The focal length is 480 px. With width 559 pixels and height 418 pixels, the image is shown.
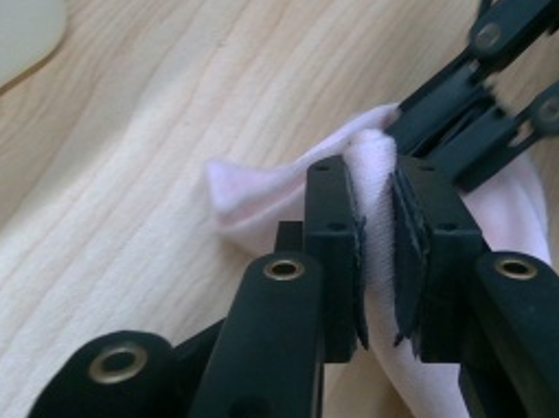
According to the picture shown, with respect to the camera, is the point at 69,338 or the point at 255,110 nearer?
the point at 69,338

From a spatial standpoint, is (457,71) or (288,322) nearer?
(288,322)

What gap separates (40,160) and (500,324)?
145 mm

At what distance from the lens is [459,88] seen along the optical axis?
0.115 meters

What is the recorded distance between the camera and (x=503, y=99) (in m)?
0.180

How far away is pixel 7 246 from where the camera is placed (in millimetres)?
144

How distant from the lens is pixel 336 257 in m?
0.077

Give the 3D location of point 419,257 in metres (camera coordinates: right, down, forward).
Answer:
(0.024, 0.008, 0.078)

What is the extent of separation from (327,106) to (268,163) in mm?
34

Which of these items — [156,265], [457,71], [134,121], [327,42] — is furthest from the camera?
[327,42]

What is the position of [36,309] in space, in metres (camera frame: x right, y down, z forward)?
(-0.064, 0.027, 0.135)

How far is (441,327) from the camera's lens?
78 mm

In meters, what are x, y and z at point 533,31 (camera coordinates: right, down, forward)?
(0.064, -0.045, 0.112)

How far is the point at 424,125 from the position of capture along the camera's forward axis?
4.71 inches

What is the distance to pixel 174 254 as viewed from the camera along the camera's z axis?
14.4 centimetres

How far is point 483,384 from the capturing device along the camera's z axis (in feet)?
0.227

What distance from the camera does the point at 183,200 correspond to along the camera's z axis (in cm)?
15.3

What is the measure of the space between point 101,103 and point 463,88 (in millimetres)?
120

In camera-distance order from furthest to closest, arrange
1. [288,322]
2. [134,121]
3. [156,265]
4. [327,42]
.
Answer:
1. [327,42]
2. [134,121]
3. [156,265]
4. [288,322]

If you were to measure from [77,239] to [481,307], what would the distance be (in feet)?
0.387

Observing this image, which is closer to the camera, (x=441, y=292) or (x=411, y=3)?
(x=441, y=292)

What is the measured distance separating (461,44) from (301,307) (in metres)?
0.170

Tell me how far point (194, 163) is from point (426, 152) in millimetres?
78
